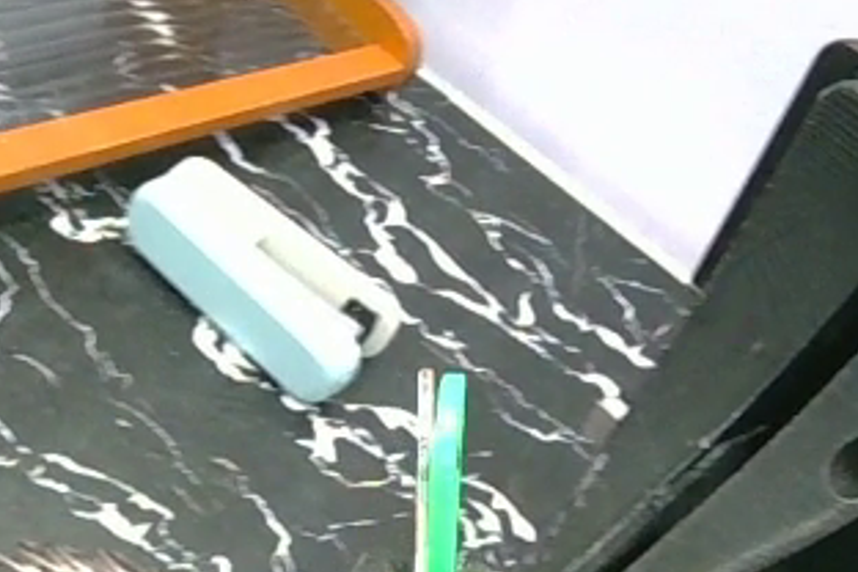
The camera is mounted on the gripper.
[request] For this image, determine the depth of the key.
[reply] 130 mm
[request] What's the overall length of the pale white-blue clip?
[reply] 104 mm
[request] width of the pale white-blue clip?
[reply] 51 mm
[request] How far is the pale white-blue clip from me, looking through this camera?
[reply] 436 mm
